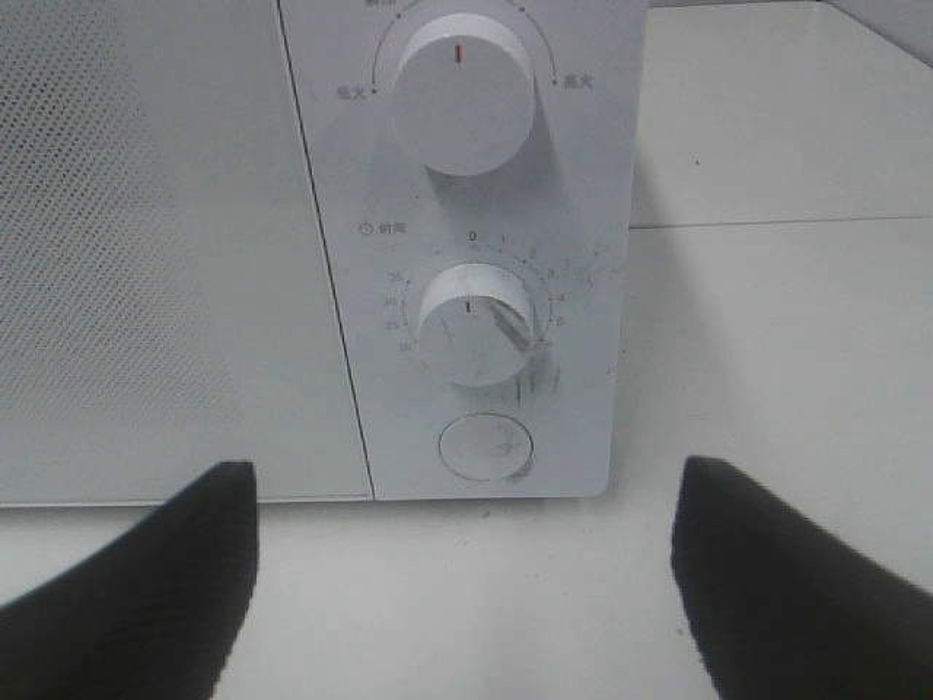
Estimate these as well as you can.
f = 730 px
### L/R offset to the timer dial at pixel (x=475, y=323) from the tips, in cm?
right by 0.5 cm

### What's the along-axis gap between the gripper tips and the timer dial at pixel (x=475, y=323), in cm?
10.5 cm

